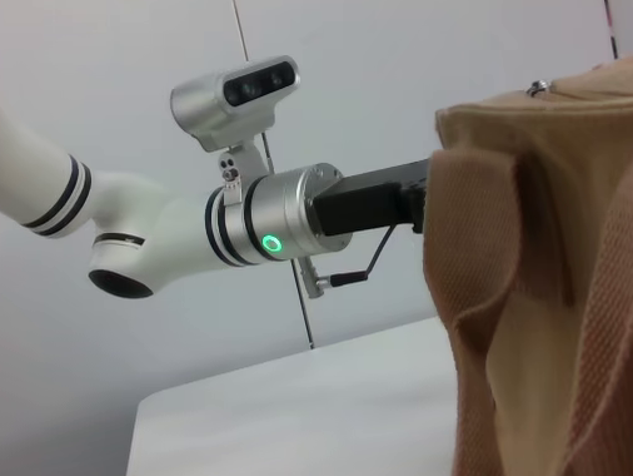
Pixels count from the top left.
Operator: Quick one: the spot at pixel (224, 209) nearer the lens than the spot at pixel (297, 341)?
A: Yes
B: No
Robot: A
Operator: Which would the camera see as farther away: the spot at pixel (46, 175) or the spot at pixel (523, 46)?
A: the spot at pixel (46, 175)
B: the spot at pixel (523, 46)
Robot: B
Operator: the camera and the spot at pixel (358, 247) less than 100 cm apart?
A: Yes
B: No
Robot: A
Operator: What's the depth to the spot at pixel (519, 196)?
A: 15.0 cm
B: 28.6 cm
Robot: B
Operator: Camera distance of the spot at pixel (317, 45)?
A: 19.0 cm
B: 30.5 cm
C: 78.4 cm
D: 48.9 cm
Robot: C
Operator: If I drew a straight line from the spot at pixel (358, 247) to the spot at pixel (523, 46), how long would it be?
A: 13.7 cm
B: 27.7 cm
C: 55.8 cm
D: 112.5 cm
Robot: B
Operator: Can you measure the spot at pixel (46, 175) to the spot at pixel (224, 209)?
A: 12.5 cm
B: 24.6 cm
Robot: A
